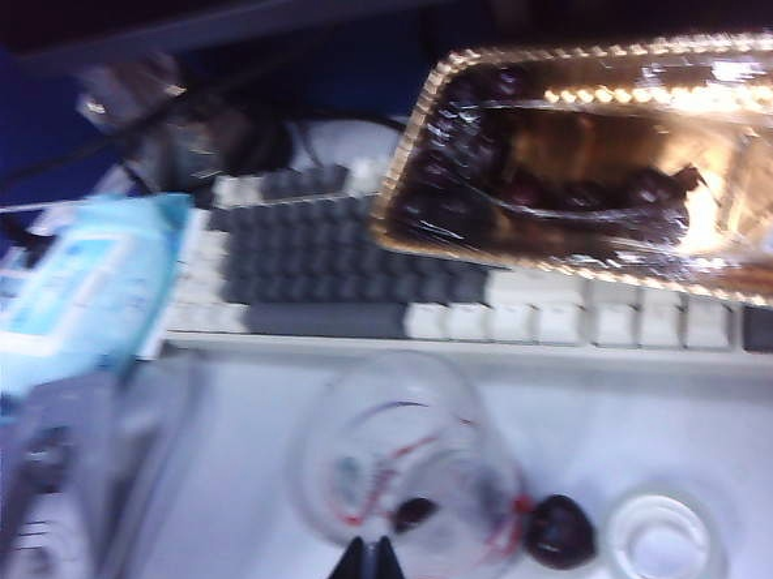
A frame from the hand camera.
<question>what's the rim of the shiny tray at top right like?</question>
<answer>It has a crimped, ridged edge that catches the light in a row of bright spots.</answer>
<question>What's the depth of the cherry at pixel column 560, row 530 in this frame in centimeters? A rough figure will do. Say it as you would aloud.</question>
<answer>twenty-five centimetres</answer>
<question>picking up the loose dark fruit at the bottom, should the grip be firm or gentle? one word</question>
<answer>Gentle</answer>
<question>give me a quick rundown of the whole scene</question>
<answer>A cluttered white desk with a grey and off-white keyboard across the middle and a gold tray of dark cherries resting over its right side. In front are a clear plastic container with red markings, a loose cherry and a small round clear-white item. A light blue packet and some cables are on the left, and the image is blurry.</answer>
